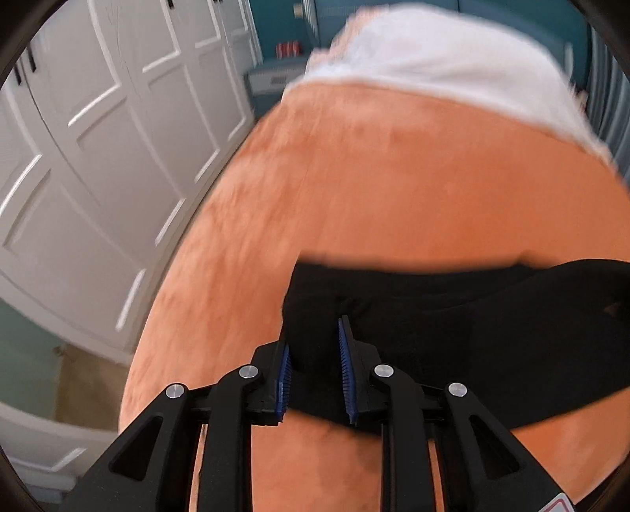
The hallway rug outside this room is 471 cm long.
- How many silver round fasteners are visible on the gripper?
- Four
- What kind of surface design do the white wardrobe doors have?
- Recessed rectangular panels
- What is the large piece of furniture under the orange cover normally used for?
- It is normally used for sleeping or resting on.
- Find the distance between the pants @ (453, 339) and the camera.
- 0.182 m
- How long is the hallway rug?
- 471 cm
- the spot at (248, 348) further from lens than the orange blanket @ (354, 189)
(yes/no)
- No
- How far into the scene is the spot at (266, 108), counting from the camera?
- 1.431 m
